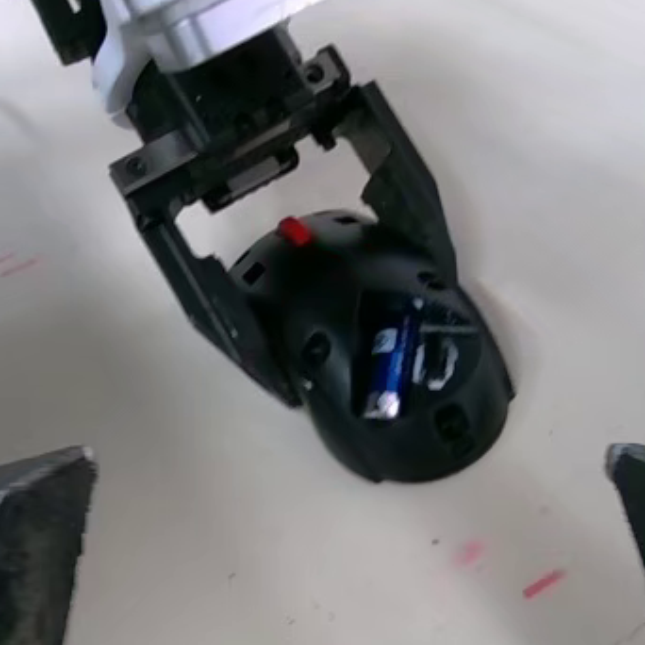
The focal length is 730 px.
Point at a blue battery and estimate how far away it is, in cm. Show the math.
Location: (396, 338)
Edge pixels: (379, 419), (401, 311)
Span in the image = sqrt((401 - 379)^2 + (419 - 311)^2) = 110 px
Actual span: about 3.1 cm
Distance from the camera = focal length * actual span / span in the image = 730 * 3.1 / 110 = 20.6 cm
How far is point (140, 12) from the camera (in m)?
0.161
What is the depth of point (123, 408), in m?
0.238
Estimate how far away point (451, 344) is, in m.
0.199
